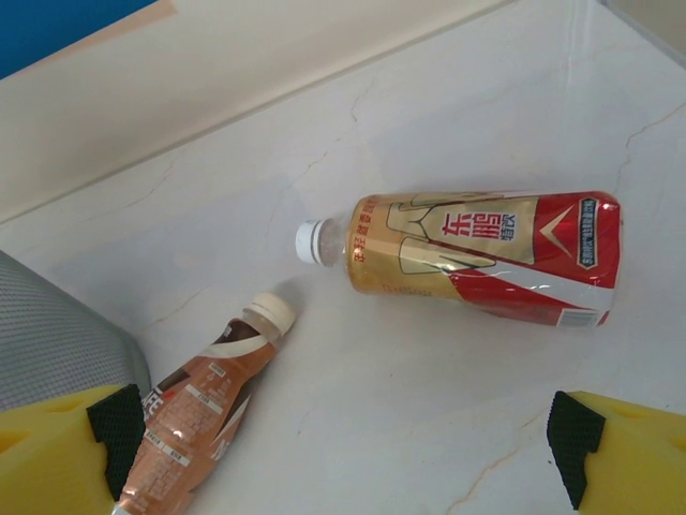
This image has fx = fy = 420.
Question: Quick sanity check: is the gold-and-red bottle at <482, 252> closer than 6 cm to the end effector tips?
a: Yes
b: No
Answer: b

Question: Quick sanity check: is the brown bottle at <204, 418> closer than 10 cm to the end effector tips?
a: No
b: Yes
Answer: a

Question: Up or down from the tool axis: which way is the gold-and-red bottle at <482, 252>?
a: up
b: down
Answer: b

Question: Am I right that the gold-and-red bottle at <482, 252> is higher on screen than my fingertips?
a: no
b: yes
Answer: b

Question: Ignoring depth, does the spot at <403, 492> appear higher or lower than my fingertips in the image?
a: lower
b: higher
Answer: a

